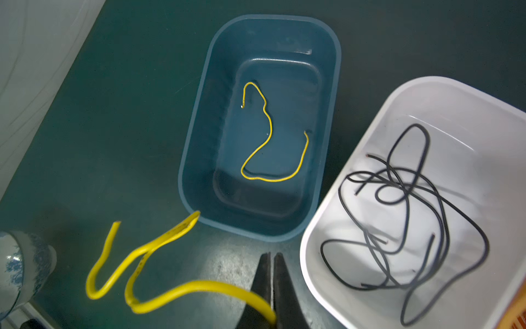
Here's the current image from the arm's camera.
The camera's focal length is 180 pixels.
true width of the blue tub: 165 mm
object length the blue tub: 246 mm
